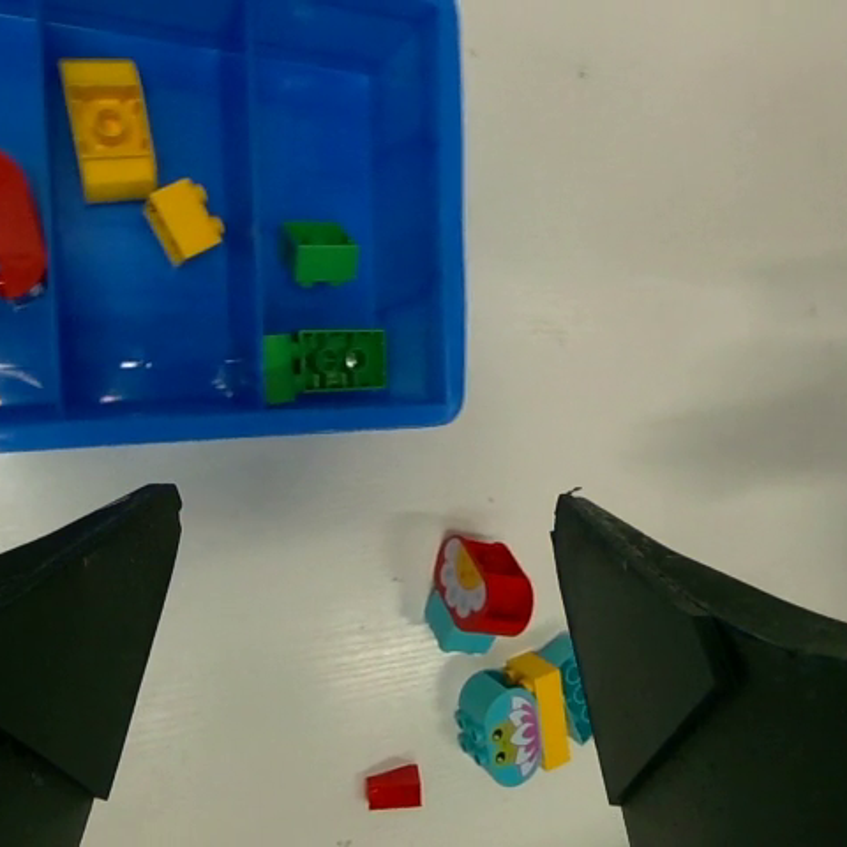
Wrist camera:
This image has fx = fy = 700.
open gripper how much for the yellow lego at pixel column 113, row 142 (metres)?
0.033
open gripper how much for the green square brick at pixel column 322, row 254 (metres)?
0.036
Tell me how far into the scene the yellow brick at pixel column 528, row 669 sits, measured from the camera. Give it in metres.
0.433
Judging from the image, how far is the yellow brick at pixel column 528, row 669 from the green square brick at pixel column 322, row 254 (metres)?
0.281
